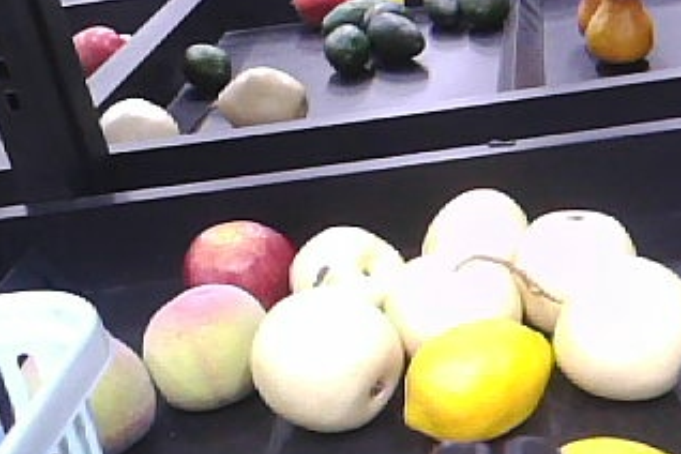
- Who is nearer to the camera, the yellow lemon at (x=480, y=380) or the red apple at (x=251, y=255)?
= yellow lemon
